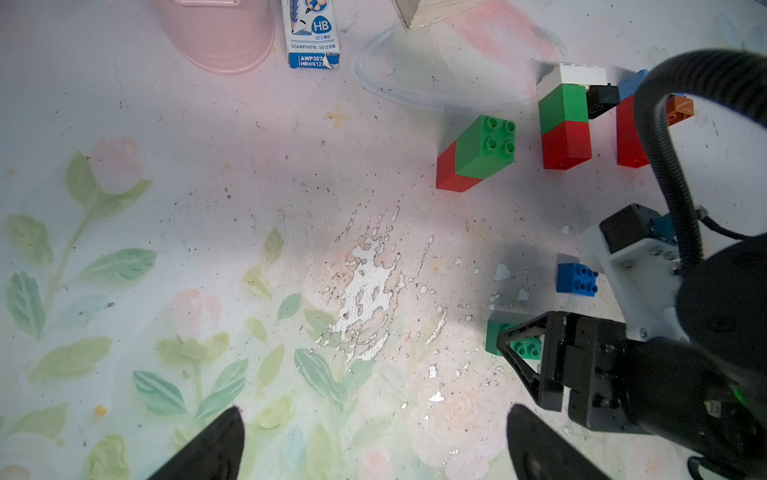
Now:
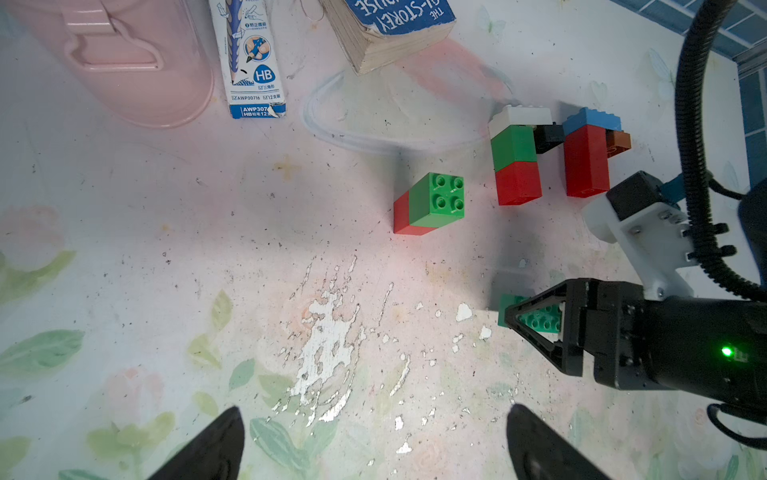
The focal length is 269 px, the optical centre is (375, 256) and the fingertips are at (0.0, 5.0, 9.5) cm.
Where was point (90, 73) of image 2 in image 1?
[180, 5]
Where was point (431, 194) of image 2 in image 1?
[481, 136]
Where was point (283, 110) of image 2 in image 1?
[336, 62]
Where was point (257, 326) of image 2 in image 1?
[304, 263]
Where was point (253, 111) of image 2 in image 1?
[309, 60]
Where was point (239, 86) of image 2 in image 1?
[298, 35]
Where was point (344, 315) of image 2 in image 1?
[385, 262]
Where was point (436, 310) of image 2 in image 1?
[475, 267]
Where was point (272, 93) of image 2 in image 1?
[328, 43]
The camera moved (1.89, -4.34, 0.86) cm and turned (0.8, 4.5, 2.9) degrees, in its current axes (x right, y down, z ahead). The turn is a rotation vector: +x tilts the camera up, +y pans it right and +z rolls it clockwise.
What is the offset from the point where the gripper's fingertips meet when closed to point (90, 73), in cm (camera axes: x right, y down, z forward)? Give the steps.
Same point in image 1: (180, 5)
Lens distortion: small, but non-square pixels can throw off triangulation
Depth by eye ≈ 16.6 cm
Right of the camera ≈ -17.5 cm
Down from the camera ≈ -10.7 cm
Offset = (right, down, depth) − fingertips = (-17.5, -10.7, 16.6) − (0.0, 5.0, 9.5) = (-17.5, -15.7, 7.1) cm
Is that point where the fingertips would close? no
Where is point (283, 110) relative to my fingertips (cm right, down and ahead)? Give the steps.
Same point in image 1: (336, 62)
Lens distortion: small, but non-square pixels can throw off triangulation
Depth by eye ≈ 25.1 cm
Right of the camera ≈ -8.6 cm
Down from the camera ≈ -12.7 cm
Offset = (right, down, depth) − fingertips = (-8.6, -12.7, 25.1) − (0.0, 5.0, 9.5) = (-8.6, -17.7, 15.6) cm
Is that point where the fingertips would close? no
